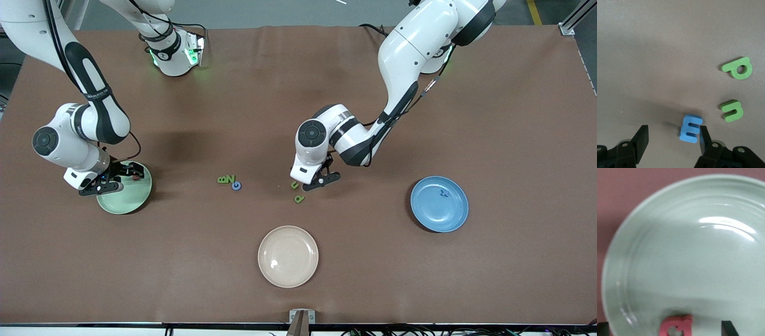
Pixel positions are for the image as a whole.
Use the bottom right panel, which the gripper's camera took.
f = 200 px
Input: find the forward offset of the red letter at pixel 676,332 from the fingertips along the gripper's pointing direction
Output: approximately 1 in
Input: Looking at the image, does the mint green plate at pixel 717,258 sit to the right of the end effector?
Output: yes
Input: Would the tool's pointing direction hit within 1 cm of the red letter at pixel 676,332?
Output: no
